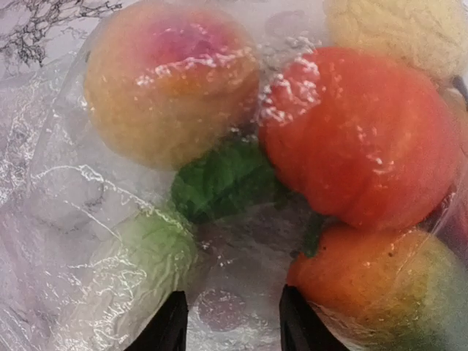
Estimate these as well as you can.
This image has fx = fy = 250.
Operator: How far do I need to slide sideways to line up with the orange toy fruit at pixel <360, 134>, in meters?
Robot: right 0.036 meters
